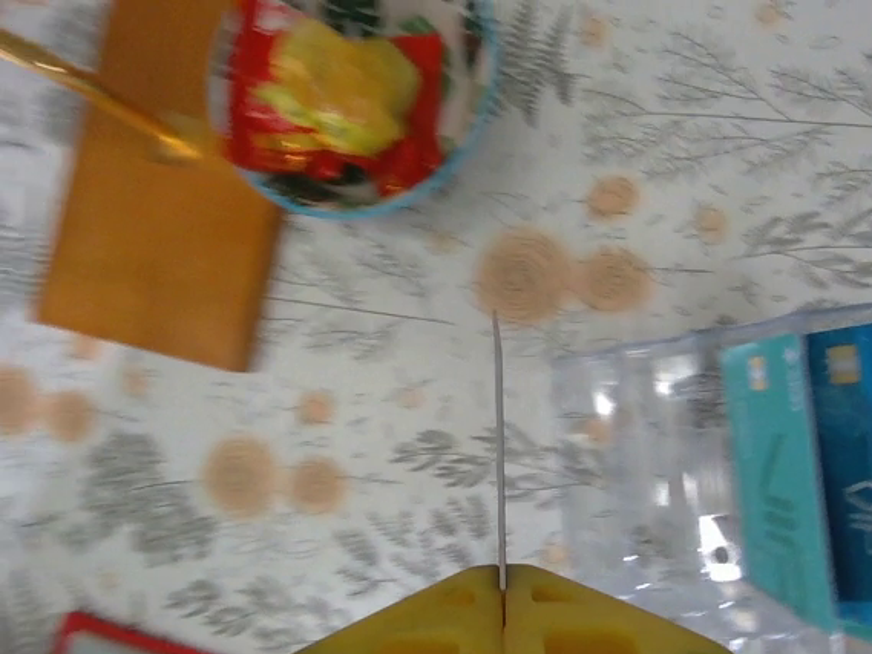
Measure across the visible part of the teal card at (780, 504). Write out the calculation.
True size ≈ 8.4 cm
Opposite edges: (761, 342), (794, 611)
Size in pixels = √((794 - 761)² + (611 - 342)²) = 271 px
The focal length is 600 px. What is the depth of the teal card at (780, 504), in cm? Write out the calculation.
Depth = focal length × true size / size in pixels = 600 × 8.4 / 271 = 18.6 cm
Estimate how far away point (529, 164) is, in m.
0.283
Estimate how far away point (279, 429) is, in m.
0.298
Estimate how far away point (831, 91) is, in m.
0.262
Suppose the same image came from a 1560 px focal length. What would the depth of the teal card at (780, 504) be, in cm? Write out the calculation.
Depth = focal length × true size / size in pixels = 1560 × 8.4 / 271 = 48.4 cm
